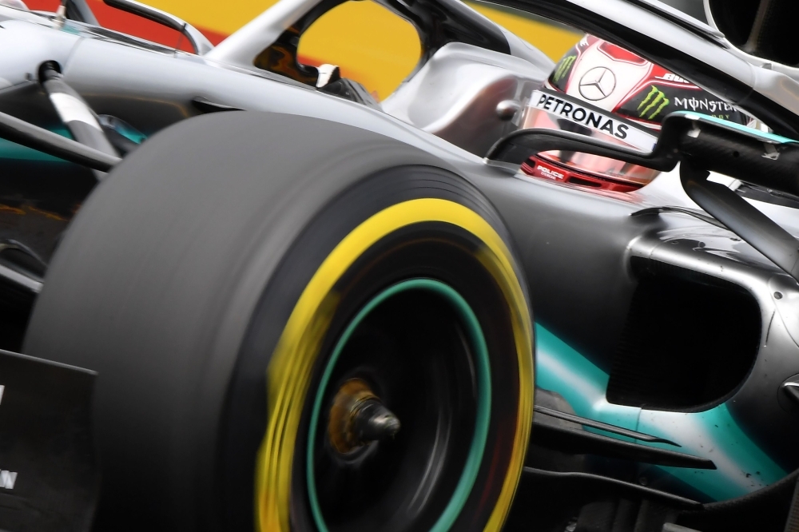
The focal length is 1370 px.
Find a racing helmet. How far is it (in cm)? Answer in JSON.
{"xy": [611, 112], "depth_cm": 218.0}
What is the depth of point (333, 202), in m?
1.332
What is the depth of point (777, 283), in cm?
166.1
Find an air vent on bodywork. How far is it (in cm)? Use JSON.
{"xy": [684, 340], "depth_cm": 182.4}
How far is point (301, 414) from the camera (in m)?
1.307
